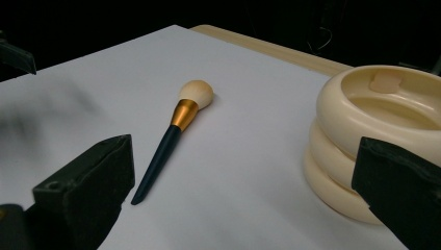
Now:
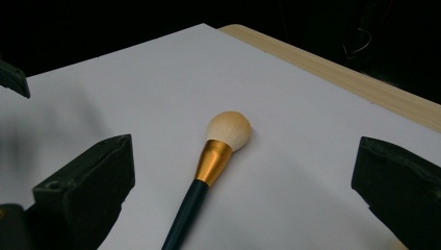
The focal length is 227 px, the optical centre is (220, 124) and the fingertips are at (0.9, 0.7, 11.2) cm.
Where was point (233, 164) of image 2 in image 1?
[200, 117]
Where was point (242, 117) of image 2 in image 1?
[206, 83]
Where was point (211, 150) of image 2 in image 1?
[182, 105]
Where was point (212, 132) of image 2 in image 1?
[183, 94]
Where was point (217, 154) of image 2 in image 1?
[187, 108]
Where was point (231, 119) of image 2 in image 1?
[196, 84]
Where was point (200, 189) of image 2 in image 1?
[173, 131]
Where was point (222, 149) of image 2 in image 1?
[190, 105]
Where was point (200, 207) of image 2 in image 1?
[174, 143]
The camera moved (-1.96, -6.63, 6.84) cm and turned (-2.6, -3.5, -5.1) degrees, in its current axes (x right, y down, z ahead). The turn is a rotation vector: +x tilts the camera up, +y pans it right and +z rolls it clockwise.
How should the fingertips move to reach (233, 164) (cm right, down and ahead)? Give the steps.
Same point in image 1: (200, 117)
Lens distortion: small
With the camera's turn undone = (200, 117) rotated by (2.6, 3.5, 5.1) degrees = (215, 106)
Disparity in y = 106 - 164 = -58 px
Pixels from centre = 106 - 124 = -18 px
Depth = (focal length * move down - pixels from centre * move ahead) / disparity = (227 * (-6.63) - (-18) * 6.84) / (-58) = (-1505.01 - (-123.12)) / (-58) = -1381.89 / (-58) = 23.8 cm
Right of the camera = (x - centre x) * depth / focal length = (233 - 220) * 23.8 / 227 = 1.4 cm
Down from the camera = (y - centre y) * depth / focal length = (164 - 124) * 23.8 / 227 = 4.2 cm
From the fingertips = (right, down, depth) - fingertips = (1.4, 4.2, 23.8) - (0.9, 0.7, 11.2) = (0.5, 3.5, 12.6) cm
Would closing now pinch that exact spot? no
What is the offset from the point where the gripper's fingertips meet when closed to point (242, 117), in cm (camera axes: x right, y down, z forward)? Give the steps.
Same point in image 1: (206, 83)
Lens distortion: small
With the camera's turn undone = (206, 83) rotated by (2.6, 3.5, 5.1) degrees = (224, 72)
Disparity in y = 72 - 117 = -45 px
Pixels from centre = 72 - 124 = -52 px
Depth = (focal length * move down - pixels from centre * move ahead) / disparity = (227 * (-6.63) - (-52) * 6.84) / (-45) = (-1505.01 - (-355.68)) / (-45) = -1149.33 / (-45) = 25.5 cm
Right of the camera = (x - centre x) * depth / focal length = (242 - 220) * 25.5 / 227 = 2.5 cm
Down from the camera = (y - centre y) * depth / focal length = (117 - 124) * 25.5 / 227 = -0.8 cm
From the fingertips = (right, down, depth) - fingertips = (2.5, -0.8, 25.5) - (0.9, 0.7, 11.2) = (1.6, -1.5, 14.3) cm
Would closing now pinch that exact spot? no
